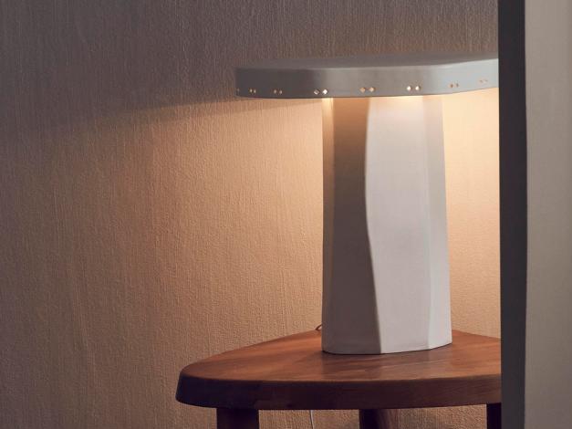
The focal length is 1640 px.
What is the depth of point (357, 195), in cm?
241.9
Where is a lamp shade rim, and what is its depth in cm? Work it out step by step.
Pixel: (369, 77)
Opposite edges: (237, 80), (496, 71)
Span in pixels = sqrt((496 - 237)^2 + (80 - 71)^2) = 259 px
Actual span ≈ 37.1 cm
Distance = focal length * actual span / span in pixels = 1640 * 37.1 / 259 = 234.9 cm
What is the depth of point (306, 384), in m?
2.270
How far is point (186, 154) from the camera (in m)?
2.902
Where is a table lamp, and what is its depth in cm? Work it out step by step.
Pixel: (381, 188)
Opposite edges: (370, 57), (392, 350)
Span in pixels = sqrt((392 - 370)^2 + (350 - 57)^2) = 294 px
Actual span ≈ 43.6 cm
Distance = focal length * actual span / span in pixels = 1640 * 43.6 / 294 = 243.2 cm
